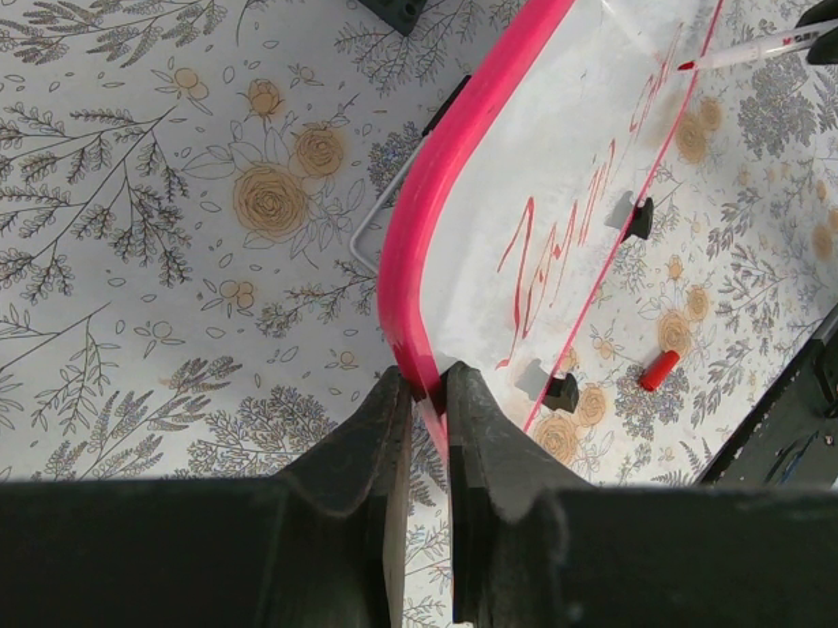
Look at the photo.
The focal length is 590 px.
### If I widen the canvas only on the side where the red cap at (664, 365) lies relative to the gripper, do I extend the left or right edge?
right

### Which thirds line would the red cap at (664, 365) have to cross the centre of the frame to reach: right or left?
left

